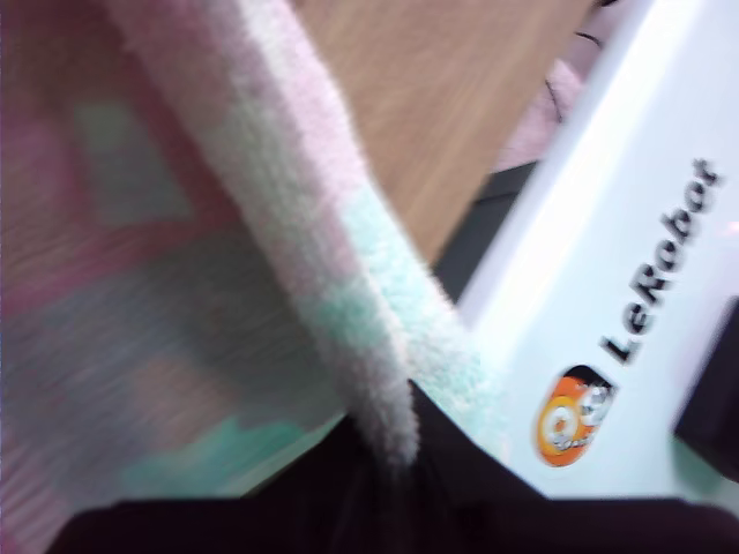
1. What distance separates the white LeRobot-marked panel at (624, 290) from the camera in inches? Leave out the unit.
9.5
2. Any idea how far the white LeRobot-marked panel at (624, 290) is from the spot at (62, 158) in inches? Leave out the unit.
8.9
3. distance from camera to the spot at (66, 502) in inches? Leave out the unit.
6.1
